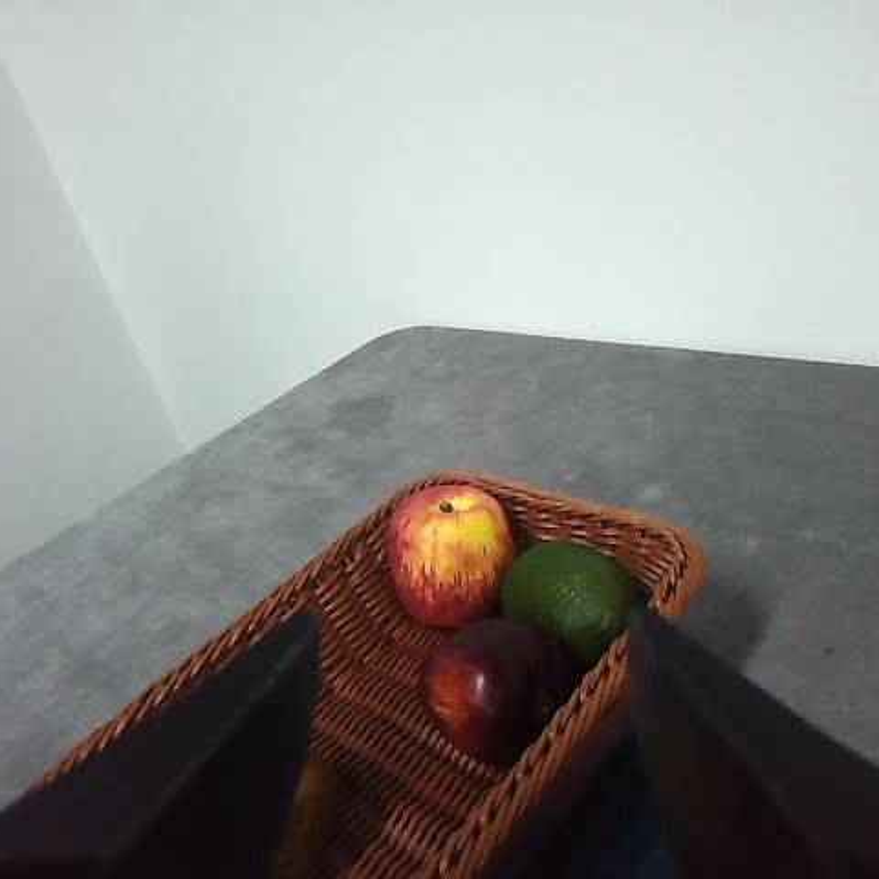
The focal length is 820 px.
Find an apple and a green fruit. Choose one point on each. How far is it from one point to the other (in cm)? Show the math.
Apple: at (497, 678), depth ≈ 34.2 cm
Green fruit: at (570, 590), depth ≈ 38.1 cm
Offset across the image ≈ 4.6 cm
Depth offset = 38.1 - 34.2 = 3.9 cm
Total distance = sqrt(offset across the image^2 + depth offset^2) = sqrt(4.6^2 + 3.9^2) = 6.0 cm
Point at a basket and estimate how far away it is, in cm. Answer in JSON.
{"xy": [431, 810], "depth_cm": 35.7}
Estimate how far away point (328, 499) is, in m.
0.64
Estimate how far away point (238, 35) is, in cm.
85.3
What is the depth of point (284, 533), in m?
0.61
